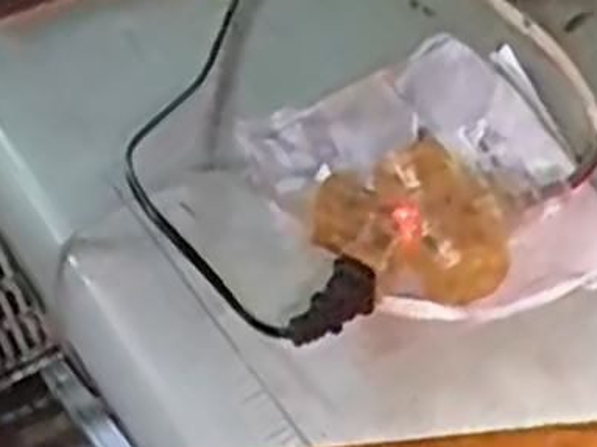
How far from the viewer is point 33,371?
1.459 metres

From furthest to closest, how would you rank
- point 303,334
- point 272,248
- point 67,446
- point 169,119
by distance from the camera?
point 67,446, point 169,119, point 272,248, point 303,334

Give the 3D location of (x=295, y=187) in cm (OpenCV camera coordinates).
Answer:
(-0.1, -1.5, 49.9)

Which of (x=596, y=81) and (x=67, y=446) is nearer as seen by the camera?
(x=596, y=81)

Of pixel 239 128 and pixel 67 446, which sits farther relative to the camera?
pixel 67 446

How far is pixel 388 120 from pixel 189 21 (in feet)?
0.447

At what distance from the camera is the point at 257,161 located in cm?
54.6

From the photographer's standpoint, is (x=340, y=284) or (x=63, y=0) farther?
(x=63, y=0)

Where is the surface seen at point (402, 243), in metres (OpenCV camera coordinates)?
(0.043, 0.008, 0.474)

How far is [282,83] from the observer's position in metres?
0.610

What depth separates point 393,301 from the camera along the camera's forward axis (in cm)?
48.7

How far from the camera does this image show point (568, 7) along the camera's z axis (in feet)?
2.087

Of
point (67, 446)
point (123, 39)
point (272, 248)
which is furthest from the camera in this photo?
point (67, 446)

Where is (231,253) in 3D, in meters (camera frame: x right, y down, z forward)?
(-0.029, 0.013, 0.513)

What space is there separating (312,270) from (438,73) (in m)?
0.130

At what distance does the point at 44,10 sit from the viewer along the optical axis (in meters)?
0.659

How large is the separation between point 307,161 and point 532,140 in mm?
105

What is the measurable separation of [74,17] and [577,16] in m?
0.279

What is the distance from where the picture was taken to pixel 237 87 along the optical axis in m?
0.597

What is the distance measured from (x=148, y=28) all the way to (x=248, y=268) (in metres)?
0.190

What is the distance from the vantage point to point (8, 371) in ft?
4.777

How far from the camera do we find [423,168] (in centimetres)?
49.3

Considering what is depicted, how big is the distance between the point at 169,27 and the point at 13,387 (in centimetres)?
88.3
